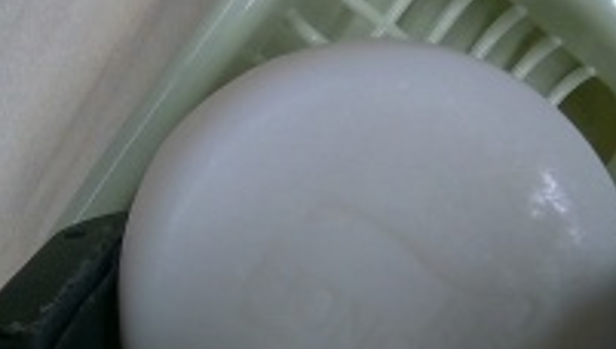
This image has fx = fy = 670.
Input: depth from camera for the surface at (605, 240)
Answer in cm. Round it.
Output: Roughly 8 cm.
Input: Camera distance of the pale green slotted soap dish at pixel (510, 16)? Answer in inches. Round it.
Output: Its depth is about 5 in.
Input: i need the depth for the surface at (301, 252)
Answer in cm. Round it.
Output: Maybe 7 cm.
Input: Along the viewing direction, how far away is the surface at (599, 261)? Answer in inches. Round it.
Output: Approximately 3 in.
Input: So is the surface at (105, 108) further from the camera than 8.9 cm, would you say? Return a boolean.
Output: True
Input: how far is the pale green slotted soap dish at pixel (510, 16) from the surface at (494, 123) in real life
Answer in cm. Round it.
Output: Close to 6 cm.
